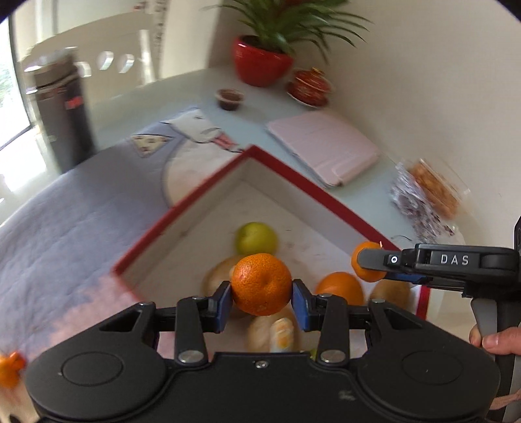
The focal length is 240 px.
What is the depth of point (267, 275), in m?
0.132
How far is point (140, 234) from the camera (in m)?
0.256
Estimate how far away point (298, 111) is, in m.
0.518
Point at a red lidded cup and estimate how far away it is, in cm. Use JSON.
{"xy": [309, 86], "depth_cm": 47.7}
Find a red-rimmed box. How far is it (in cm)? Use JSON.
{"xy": [169, 214], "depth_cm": 21.0}
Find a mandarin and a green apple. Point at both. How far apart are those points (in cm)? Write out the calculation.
Mandarin: at (261, 282), depth ≈ 12.9 cm
Green apple: at (255, 237), depth ≈ 25.0 cm
Offset across the image ≈ 2.1 cm
Depth offset = 25.0 - 12.9 = 12.1 cm
Total distance = √(offset across the image² + depth offset²) = √(2.1² + 12.1²) = 12.3 cm
